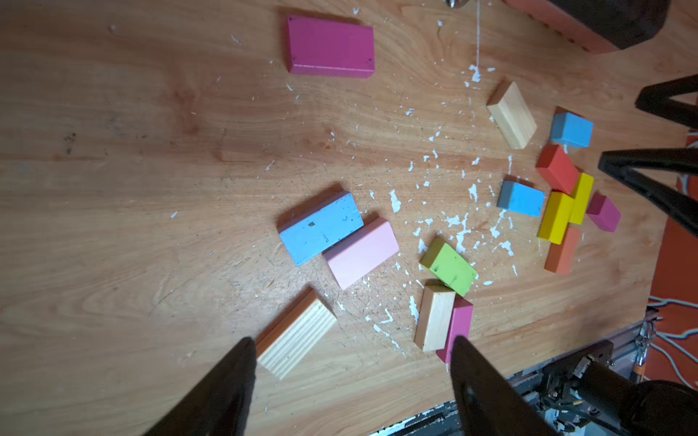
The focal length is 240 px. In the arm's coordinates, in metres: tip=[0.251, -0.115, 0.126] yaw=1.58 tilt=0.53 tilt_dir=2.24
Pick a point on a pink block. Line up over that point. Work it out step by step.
Pink block: at (369, 246)
Spot straight below the gripper: (299, 266)
Offset right in the picture ≈ 0.057 m
Offset up in the picture ≈ 0.007 m
Picture right, in the arm's axes = (cos(yaw), sin(yaw)) = (cos(1.58), sin(1.58)) = (-0.009, 1.000)
Picture up, in the arm's axes = (-sin(yaw), cos(yaw)) = (-1.000, -0.009)
Move = offset right × picture right + offset up × picture up = 0.057 × (-0.009, 1.000) + 0.007 × (-1.000, -0.009) = (-0.008, 0.057) m
Target = tip + move = (0.251, -0.115) + (-0.008, 0.057) = (0.243, -0.058) m
Length of the move = √((-0.008)² + 0.057²) = 0.058 m
Already lined up (within 0.02 m)? 0.058 ≥ 0.02, so no
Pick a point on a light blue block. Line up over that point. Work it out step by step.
Light blue block: at (318, 229)
Spot straight below the gripper: (299, 266)
Offset right in the picture ≈ 0.014 m
Offset up in the picture ≈ 0.025 m
Picture right, in the arm's axes = (cos(yaw), sin(yaw)) = (cos(1.58), sin(1.58)) = (-0.009, 1.000)
Picture up, in the arm's axes = (-sin(yaw), cos(yaw)) = (-1.000, -0.009)
Move = offset right × picture right + offset up × picture up = 0.014 × (-0.009, 1.000) + 0.025 × (-1.000, -0.009) = (-0.025, 0.014) m
Target = tip + move = (0.251, -0.115) + (-0.025, 0.014) = (0.226, -0.101) m
Length of the move = √((-0.025)² + 0.014²) = 0.029 m
Already lined up (within 0.02 m)? 0.029 ≥ 0.02, so no
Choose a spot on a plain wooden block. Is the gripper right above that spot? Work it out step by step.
Plain wooden block: at (507, 106)
Spot straight below the gripper: (299, 266)
Offset right in the picture ≈ 0.205 m
Offset up in the picture ≈ 0.121 m
Picture right, in the arm's axes = (cos(yaw), sin(yaw)) = (cos(1.58), sin(1.58)) = (-0.009, 1.000)
Picture up, in the arm's axes = (-sin(yaw), cos(yaw)) = (-1.000, -0.009)
Move = offset right × picture right + offset up × picture up = 0.205 × (-0.009, 1.000) + 0.121 × (-1.000, -0.009) = (-0.123, 0.204) m
Target = tip + move = (0.251, -0.115) + (-0.123, 0.204) = (0.128, 0.089) m
Length of the move = √((-0.123)² + 0.204²) = 0.238 m
Lined up (within 0.02 m)? 0.238 ≥ 0.02, so no
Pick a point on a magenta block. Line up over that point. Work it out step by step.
Magenta block: at (331, 47)
Spot straight below the gripper: (299, 266)
Offset right in the picture ≈ 0.024 m
Offset up in the picture ≈ 0.141 m
Picture right, in the arm's axes = (cos(yaw), sin(yaw)) = (cos(1.58), sin(1.58)) = (-0.009, 1.000)
Picture up, in the arm's axes = (-sin(yaw), cos(yaw)) = (-1.000, -0.009)
Move = offset right × picture right + offset up × picture up = 0.024 × (-0.009, 1.000) + 0.141 × (-1.000, -0.009) = (-0.141, 0.023) m
Target = tip + move = (0.251, -0.115) + (-0.141, 0.023) = (0.110, -0.092) m
Length of the move = √((-0.141)² + 0.023²) = 0.143 m
Already lined up (within 0.02 m)? 0.143 ≥ 0.02, so no
